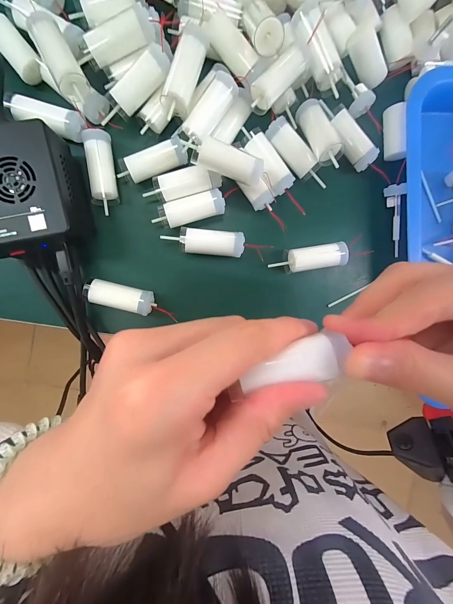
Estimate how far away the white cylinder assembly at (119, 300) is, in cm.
22.9
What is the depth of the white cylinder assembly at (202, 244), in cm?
23.3
